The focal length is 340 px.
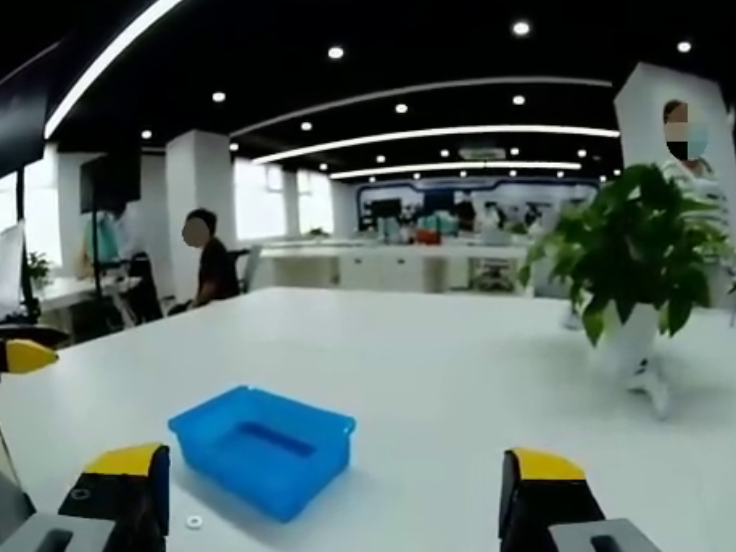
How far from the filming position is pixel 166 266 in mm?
4226

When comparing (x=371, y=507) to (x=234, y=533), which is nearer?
(x=234, y=533)

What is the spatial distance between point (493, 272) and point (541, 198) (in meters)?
1.498

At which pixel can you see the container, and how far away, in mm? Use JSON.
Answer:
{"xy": [260, 448], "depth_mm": 333}

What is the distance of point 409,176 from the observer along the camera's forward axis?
5467mm

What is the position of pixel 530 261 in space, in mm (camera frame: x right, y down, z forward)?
(310, -29, 596)

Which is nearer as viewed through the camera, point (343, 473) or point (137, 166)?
point (343, 473)

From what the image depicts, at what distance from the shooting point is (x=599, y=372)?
471 mm

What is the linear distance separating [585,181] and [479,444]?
551.6cm

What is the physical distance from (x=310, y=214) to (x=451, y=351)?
16.526 feet

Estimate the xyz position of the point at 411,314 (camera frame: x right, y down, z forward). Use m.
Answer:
(0.118, 0.104, 0.912)

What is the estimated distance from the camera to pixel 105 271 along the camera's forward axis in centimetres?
210.7

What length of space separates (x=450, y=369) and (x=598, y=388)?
0.848 feet

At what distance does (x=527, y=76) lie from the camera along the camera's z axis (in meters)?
3.025

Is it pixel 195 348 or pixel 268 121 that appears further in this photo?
pixel 268 121

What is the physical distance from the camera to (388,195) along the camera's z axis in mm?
5652

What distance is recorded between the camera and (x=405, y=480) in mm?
290

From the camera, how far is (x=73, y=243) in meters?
3.057
